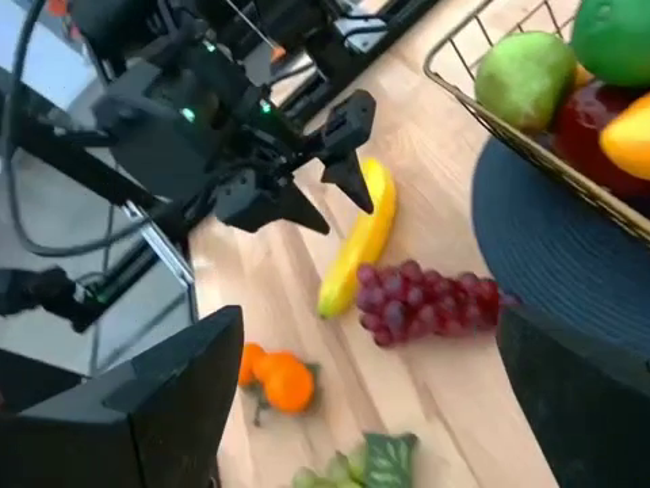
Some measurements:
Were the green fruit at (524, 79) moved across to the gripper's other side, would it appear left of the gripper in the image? Yes
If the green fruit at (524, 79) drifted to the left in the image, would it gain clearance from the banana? No
